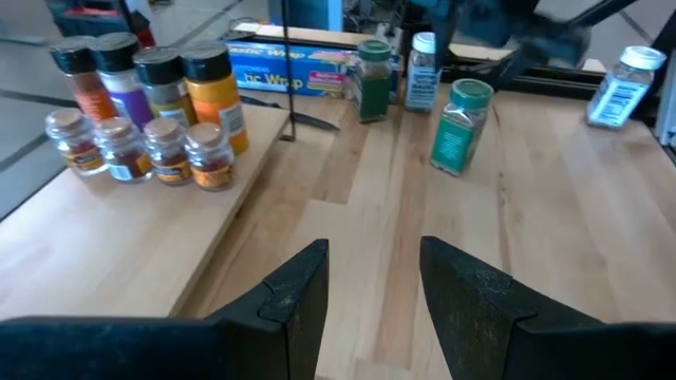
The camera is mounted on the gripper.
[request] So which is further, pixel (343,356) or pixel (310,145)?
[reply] pixel (310,145)
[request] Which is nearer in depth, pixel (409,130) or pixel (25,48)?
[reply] pixel (409,130)
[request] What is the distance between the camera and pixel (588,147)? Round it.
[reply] 48cm
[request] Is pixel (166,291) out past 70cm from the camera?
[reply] no
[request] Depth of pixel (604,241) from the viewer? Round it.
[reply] 36cm
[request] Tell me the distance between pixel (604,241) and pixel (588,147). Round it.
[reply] 18cm
